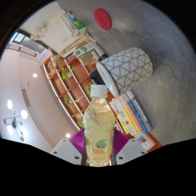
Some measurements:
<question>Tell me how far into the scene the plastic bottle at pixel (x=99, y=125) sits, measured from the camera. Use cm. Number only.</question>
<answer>9.9</answer>
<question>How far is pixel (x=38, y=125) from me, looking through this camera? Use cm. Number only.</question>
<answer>128.7</answer>
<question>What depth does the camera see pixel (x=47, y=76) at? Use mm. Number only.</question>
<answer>2231</answer>
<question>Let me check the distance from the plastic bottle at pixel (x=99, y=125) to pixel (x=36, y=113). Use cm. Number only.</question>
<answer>204.5</answer>
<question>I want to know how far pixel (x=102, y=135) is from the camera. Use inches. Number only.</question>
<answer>3.9</answer>
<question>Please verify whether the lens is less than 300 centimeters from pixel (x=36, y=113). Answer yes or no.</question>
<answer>yes</answer>
